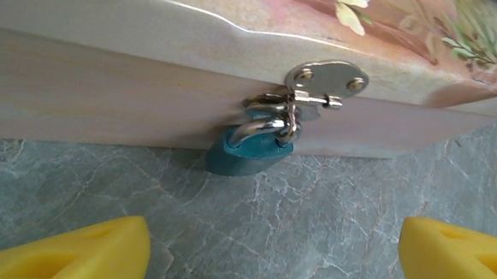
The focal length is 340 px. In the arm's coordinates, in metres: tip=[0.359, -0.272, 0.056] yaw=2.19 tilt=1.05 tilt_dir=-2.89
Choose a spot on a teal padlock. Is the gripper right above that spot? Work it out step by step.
Teal padlock: at (248, 151)
Where the gripper would land: (214, 246)
Gap right in the picture ≈ -0.007 m, ignoring height (the point only appears right of the landing spot because of the viewpoint)
Gap up in the picture ≈ 0.025 m
Picture right, in the arm's axes = (cos(yaw), sin(yaw)) = (cos(2.19), sin(2.19)) = (-0.580, 0.814)
Picture up, in the arm's axes = (-sin(yaw), cos(yaw)) = (-0.814, -0.580)
Move = gap right · picture right + gap up · picture up = -0.007 · (-0.580, 0.814) + 0.025 · (-0.814, -0.580) = (-0.016, -0.020) m
Target = tip + move = (0.359, -0.272) + (-0.016, -0.020) = (0.343, -0.292) m
Distance to move = √((-0.016)² + (-0.020)²) = 0.026 m
Lined up (within 0.02 m)? 0.026 ≥ 0.02, so no
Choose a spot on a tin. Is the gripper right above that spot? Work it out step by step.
Tin: at (128, 99)
Where the gripper would land: (214, 246)
Gap right in the picture ≈ -0.044 m
Gap up in the picture ≈ 0.029 m
Picture right, in the arm's axes = (cos(yaw), sin(yaw)) = (cos(2.19), sin(2.19)) = (-0.580, 0.814)
Picture up, in the arm's axes = (-sin(yaw), cos(yaw)) = (-0.814, -0.580)
Move = gap right · picture right + gap up · picture up = -0.044 · (-0.580, 0.814) + 0.029 · (-0.814, -0.580) = (0.002, -0.053) m
Target = tip + move = (0.359, -0.272) + (0.002, -0.053) = (0.361, -0.325) m
Distance to move = √(0.002² + (-0.053)²) = 0.053 m
Lined up (within 0.02 m)? 0.053 ≥ 0.02, so no
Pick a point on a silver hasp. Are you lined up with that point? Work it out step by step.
Silver hasp: at (329, 80)
Where the gripper would land: (214, 246)
Gap right in the picture ≈ -0.006 m, ignoring height (the point only appears right of the landing spot because of the viewpoint)
Gap up in the picture ≈ 0.030 m
Picture right, in the arm's axes = (cos(yaw), sin(yaw)) = (cos(2.19), sin(2.19)) = (-0.580, 0.814)
Picture up, in the arm's axes = (-sin(yaw), cos(yaw)) = (-0.814, -0.580)
Move = gap right · picture right + gap up · picture up = -0.006 · (-0.580, 0.814) + 0.030 · (-0.814, -0.580) = (-0.021, -0.022) m
Target = tip + move = (0.359, -0.272) + (-0.021, -0.022) = (0.338, -0.294) m
Distance to move = √((-0.021)² + (-0.022)²) = 0.030 m
Lined up (within 0.02 m)? 0.030 ≥ 0.02, so no
